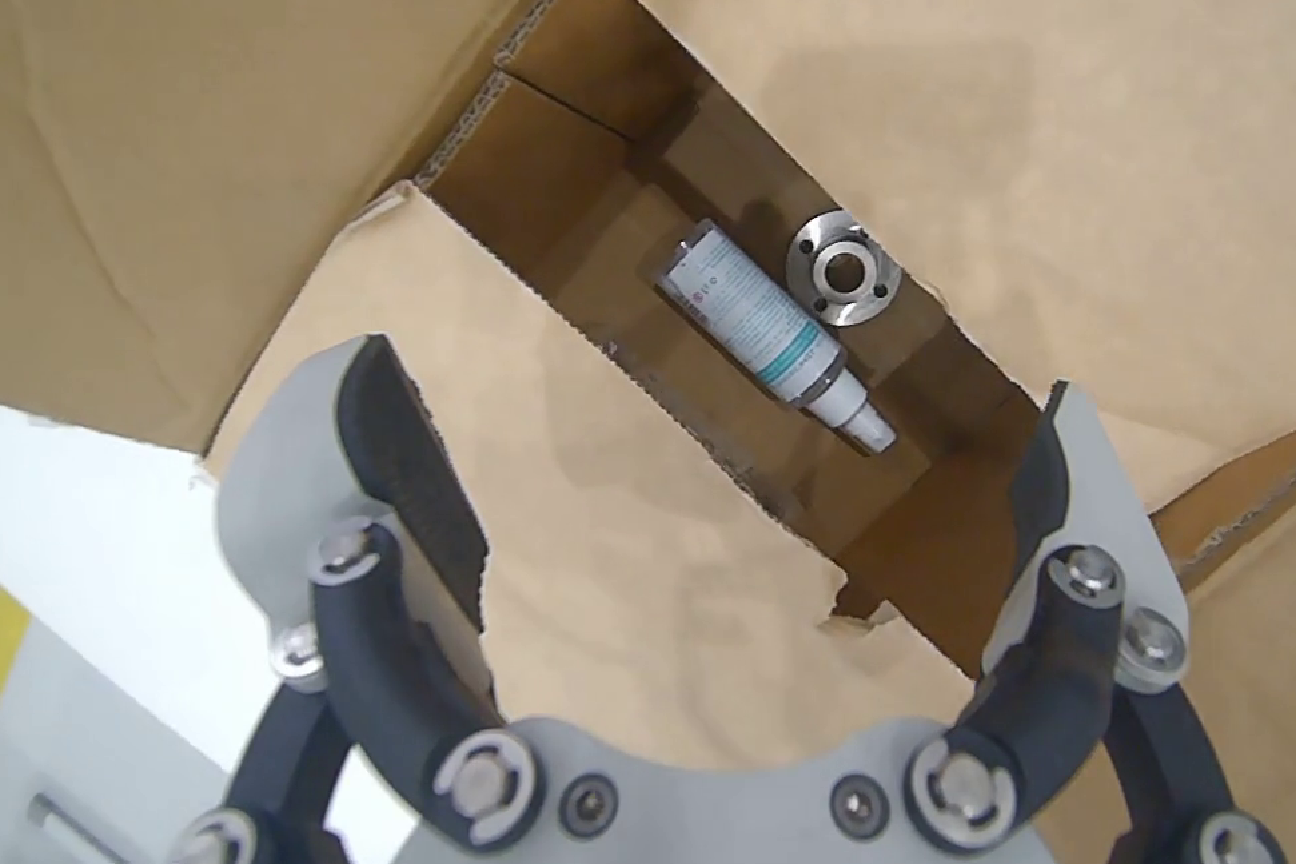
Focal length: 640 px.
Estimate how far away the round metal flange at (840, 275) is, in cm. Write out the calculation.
True size ≈ 5.7 cm
Opposite edges: (799, 231), (876, 314)
Size in the image = √((876 - 799)² + (314 - 231)²) = 113 px
Depth = focal length × true size / size in the image = 640 × 5.7 / 113 = 32.3 cm
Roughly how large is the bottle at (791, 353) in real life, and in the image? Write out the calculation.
True size ≈ 14.9 cm
Opposite edges: (678, 248), (889, 445)
Size in the image = √((889 - 678)² + (445 - 248)²) = 289 px
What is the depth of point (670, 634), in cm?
18.9
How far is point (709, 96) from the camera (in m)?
0.312
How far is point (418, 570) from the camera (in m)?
0.080
